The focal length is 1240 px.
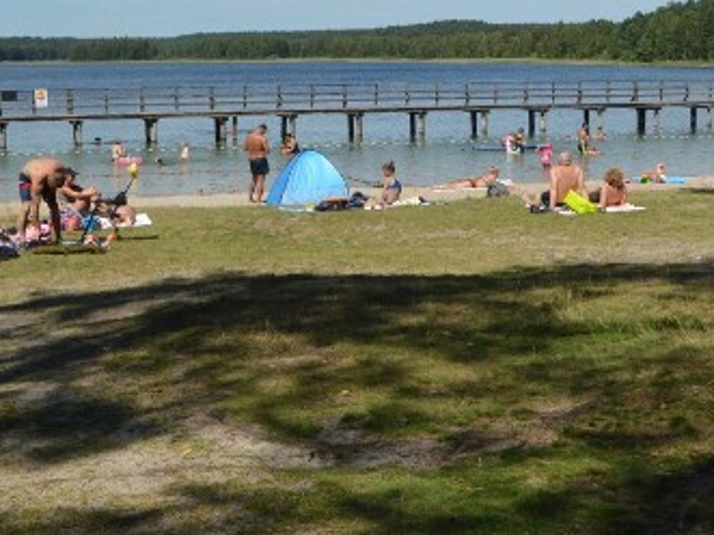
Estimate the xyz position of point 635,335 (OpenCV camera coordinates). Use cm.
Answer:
(201, 50, 888)

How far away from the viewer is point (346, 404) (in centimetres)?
778

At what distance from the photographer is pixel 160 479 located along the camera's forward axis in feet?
21.6

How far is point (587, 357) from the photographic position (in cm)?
843

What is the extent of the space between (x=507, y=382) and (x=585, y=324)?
1640mm

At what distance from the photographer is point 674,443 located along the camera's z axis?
6.49m

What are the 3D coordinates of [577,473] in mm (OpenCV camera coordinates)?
(1085, 1014, 6112)

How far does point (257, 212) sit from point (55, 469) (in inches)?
632

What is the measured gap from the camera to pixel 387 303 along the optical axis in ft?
35.3

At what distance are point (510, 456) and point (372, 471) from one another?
0.71m

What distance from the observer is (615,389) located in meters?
7.58

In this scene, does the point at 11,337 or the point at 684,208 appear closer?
the point at 11,337

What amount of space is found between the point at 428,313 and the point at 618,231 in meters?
7.34

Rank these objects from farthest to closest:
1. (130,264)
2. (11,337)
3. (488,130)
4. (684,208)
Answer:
1. (488,130)
2. (684,208)
3. (130,264)
4. (11,337)

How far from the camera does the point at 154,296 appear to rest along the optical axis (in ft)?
40.0

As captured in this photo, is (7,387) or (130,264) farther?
(130,264)

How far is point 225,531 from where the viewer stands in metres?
5.71

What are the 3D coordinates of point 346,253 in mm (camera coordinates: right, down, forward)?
(-112, -186, 16024)

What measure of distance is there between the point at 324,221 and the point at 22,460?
1374 cm

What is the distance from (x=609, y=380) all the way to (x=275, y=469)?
232cm

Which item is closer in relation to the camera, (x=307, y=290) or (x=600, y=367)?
(x=600, y=367)

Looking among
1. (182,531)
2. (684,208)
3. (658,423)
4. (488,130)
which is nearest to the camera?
(182,531)

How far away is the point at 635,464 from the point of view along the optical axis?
20.3ft
